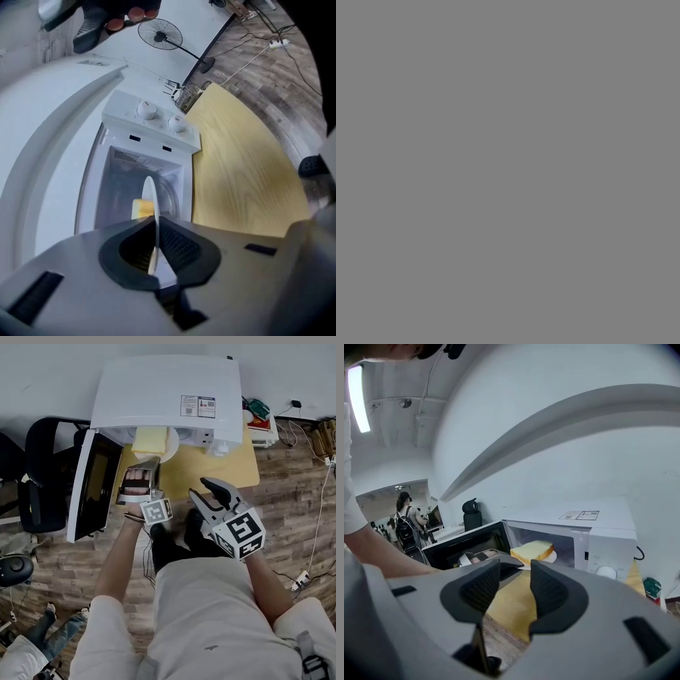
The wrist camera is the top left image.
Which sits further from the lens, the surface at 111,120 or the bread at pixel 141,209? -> The surface at 111,120.
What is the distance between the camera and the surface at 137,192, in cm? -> Approximately 42.2 centimeters.
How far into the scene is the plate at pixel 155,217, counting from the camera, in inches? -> Approximately 4.2 inches.
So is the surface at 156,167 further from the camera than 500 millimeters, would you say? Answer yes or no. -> No.
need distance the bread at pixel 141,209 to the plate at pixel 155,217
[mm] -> Approximately 26 millimeters.
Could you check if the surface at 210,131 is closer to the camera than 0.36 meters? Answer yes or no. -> Yes.
